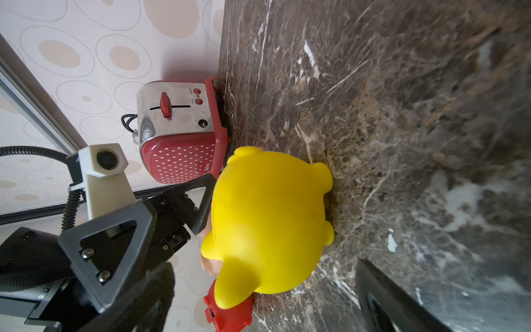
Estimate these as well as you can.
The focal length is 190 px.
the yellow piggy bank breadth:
8.9 centimeters.
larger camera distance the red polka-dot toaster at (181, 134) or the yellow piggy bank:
The red polka-dot toaster.
